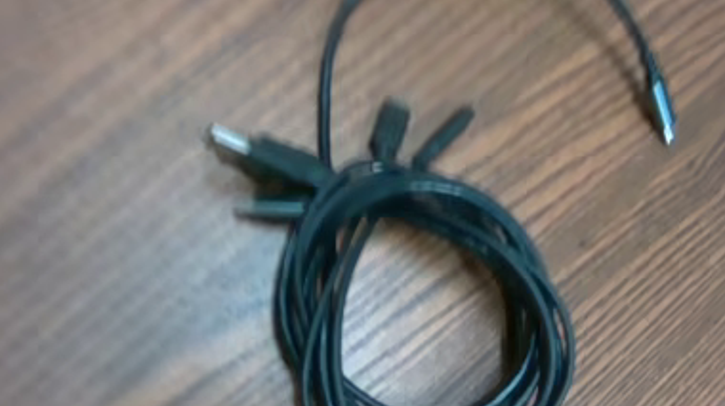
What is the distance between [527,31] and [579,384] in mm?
161

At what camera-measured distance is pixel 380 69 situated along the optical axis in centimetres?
27.1

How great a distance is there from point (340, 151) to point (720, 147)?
0.183m

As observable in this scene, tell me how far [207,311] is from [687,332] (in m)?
0.199

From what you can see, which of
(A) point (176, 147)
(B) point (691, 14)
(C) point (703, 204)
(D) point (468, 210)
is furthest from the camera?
(B) point (691, 14)

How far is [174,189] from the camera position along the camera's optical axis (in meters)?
0.240

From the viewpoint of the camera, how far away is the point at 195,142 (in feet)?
0.812

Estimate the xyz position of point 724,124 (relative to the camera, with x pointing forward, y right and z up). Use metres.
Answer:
(0.293, 0.176, 0.038)

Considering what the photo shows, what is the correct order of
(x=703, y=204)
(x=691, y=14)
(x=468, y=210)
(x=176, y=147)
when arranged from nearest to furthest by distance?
(x=468, y=210)
(x=176, y=147)
(x=703, y=204)
(x=691, y=14)

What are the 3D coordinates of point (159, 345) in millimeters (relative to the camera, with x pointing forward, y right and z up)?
(220, -71, -51)

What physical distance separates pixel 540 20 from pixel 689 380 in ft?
0.576

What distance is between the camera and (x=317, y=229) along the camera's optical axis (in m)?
0.219

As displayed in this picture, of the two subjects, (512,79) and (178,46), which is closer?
(178,46)

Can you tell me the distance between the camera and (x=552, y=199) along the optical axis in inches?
10.40

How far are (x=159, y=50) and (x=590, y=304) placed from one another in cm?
20.3

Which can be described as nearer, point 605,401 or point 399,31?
point 605,401

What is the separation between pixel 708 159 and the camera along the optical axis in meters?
0.285

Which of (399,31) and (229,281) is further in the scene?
(399,31)

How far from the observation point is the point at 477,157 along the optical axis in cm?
26.5

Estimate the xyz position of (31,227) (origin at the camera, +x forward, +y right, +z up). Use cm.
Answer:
(22.7, -11.7, -0.9)

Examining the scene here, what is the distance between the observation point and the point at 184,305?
0.226 metres

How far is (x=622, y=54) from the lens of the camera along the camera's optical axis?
29.6 cm

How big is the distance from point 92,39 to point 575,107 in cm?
20.5
